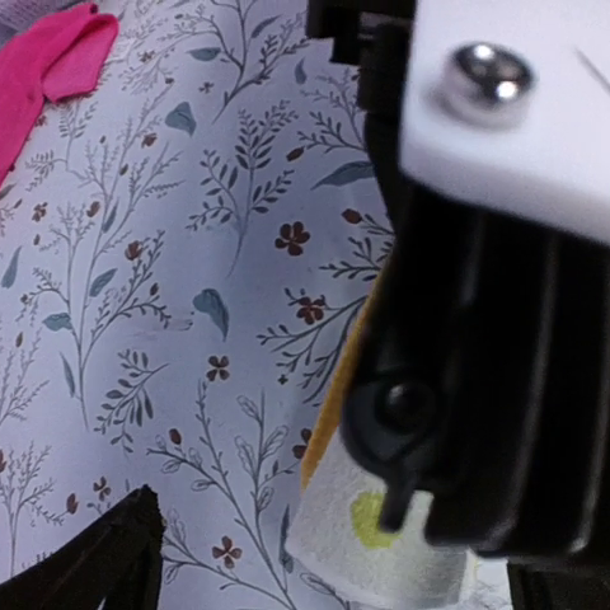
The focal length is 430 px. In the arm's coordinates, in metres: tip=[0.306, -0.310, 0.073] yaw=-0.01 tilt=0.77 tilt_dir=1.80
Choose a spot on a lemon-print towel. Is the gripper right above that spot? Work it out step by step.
Lemon-print towel: at (378, 568)
Where the gripper would land: (375, 483)
Error right in the image ≈ 0.008 m
Error up in the image ≈ -0.018 m
Image right, in the arm's axes = (cos(yaw), sin(yaw)) = (cos(-0.01), sin(-0.01)) = (1.000, -0.010)
Image up, in the arm's axes = (-sin(yaw), cos(yaw)) = (0.010, 1.000)
Move = error right × image right + error up × image up = 0.008 × (1.000, -0.010) + (-0.018) × (0.010, 1.000) = (0.008, -0.018) m
New position = tip + move = (0.306, -0.310) + (0.008, -0.018) = (0.314, -0.328) m
Length of the move = √(0.008² + (-0.018)²) = 0.01970 m
Lined up (within 0.02 m)? 0.01970 < 0.02, so yes
